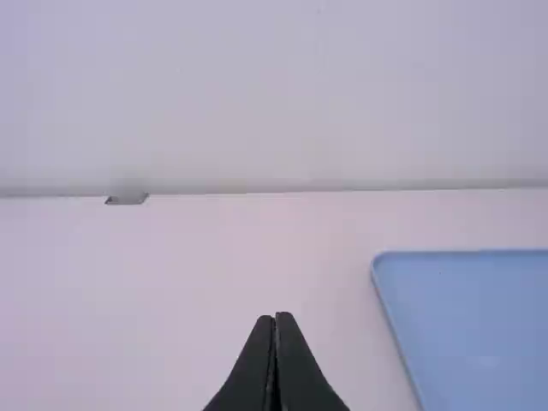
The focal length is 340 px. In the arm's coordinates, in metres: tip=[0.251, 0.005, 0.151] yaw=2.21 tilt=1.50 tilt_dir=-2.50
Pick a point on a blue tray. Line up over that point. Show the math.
Blue tray: at (462, 317)
Where the gripper would land: below the image
Gap right in the image ~ 0.188 m
Gap up in the image ~ 0.176 m
Image right, in the arm's axes = (cos(yaw), sin(yaw)) = (cos(2.21), sin(2.21)) = (-0.597, 0.803)
Image up, in the arm's axes = (-sin(yaw), cos(yaw)) = (-0.803, -0.597)
Move = gap right * image right + gap up * image up = 0.188 * (-0.597, 0.803) + 0.176 * (-0.803, -0.597) = (-0.254, 0.046) m
Goal = tip + move = (0.251, 0.005) + (-0.254, 0.046) = (-0.003, 0.051) m
Length of the move = sqrt((-0.254)**2 + 0.046**2) = 0.258 m
Lined up before moving (within 0.02 m)? 0.258 >= 0.02, so no
